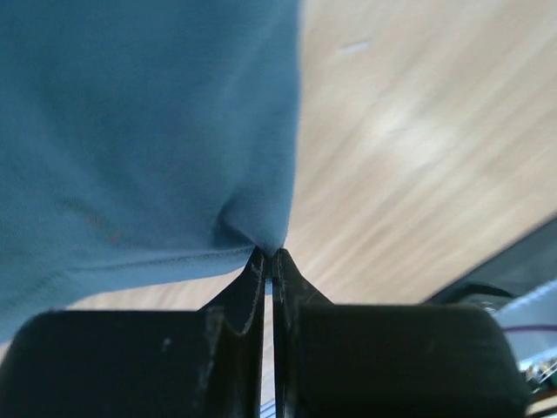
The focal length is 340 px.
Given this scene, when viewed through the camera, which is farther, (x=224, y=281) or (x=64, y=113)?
(x=224, y=281)

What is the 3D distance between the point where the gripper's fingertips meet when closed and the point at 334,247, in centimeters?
5.6

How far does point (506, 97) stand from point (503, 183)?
2.51 inches

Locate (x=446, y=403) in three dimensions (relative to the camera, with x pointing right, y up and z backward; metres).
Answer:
(0.014, -0.017, -0.029)

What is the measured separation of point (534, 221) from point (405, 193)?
12.3cm

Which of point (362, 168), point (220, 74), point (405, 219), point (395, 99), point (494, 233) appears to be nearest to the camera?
point (220, 74)

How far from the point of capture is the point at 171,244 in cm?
15.1

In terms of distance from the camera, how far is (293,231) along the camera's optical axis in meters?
0.172

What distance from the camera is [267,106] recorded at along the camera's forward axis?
114mm

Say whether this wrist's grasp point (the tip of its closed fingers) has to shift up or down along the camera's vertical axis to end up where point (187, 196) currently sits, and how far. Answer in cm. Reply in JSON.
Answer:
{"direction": "up", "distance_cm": 2.4}

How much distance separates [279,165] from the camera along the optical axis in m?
0.135

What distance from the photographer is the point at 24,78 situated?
9.1 centimetres

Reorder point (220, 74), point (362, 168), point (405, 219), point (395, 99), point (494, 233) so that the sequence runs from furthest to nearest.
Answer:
point (494, 233) → point (405, 219) → point (362, 168) → point (395, 99) → point (220, 74)

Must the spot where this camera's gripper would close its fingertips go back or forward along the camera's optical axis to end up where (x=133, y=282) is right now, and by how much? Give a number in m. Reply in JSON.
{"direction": "forward", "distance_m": 0.020}

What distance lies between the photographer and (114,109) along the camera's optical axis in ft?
0.334

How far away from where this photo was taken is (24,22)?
0.266 feet

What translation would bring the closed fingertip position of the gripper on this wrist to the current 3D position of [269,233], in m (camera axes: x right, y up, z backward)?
(-0.001, 0.008, -0.008)

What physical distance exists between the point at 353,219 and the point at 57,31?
14.0 centimetres

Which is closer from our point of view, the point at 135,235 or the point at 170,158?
the point at 170,158

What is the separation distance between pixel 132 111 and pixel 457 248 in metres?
0.216

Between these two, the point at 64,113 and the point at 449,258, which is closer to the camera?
the point at 64,113

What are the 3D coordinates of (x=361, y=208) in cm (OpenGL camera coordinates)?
(4.1, 0.1, -17.1)

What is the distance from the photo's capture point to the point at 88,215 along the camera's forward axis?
129mm

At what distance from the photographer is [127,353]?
3.1 centimetres

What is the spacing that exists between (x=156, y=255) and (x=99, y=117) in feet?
0.234

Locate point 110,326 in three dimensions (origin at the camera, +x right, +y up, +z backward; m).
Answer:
(-0.016, -0.011, -0.033)

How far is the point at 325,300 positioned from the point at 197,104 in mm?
69
